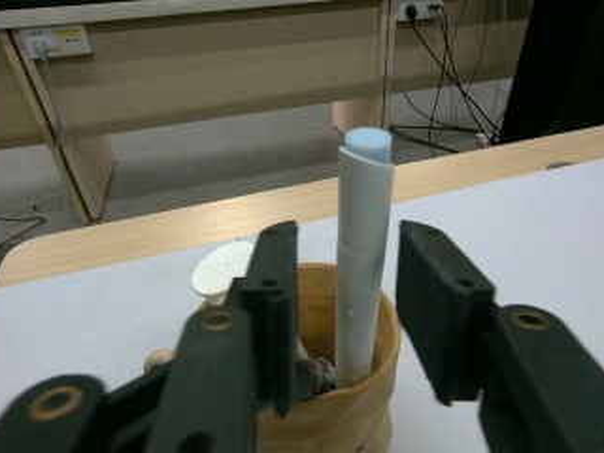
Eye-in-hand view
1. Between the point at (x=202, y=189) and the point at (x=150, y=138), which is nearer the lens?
The point at (x=202, y=189)
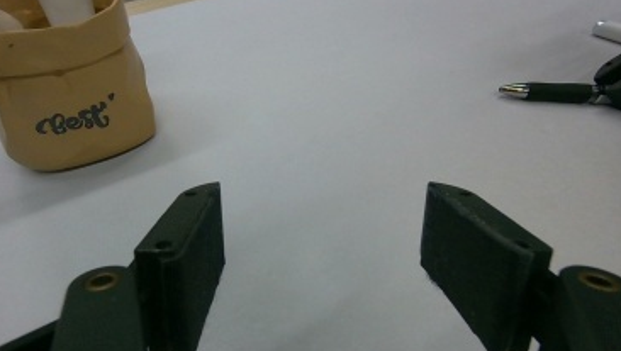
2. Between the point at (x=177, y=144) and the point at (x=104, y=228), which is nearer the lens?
The point at (x=104, y=228)
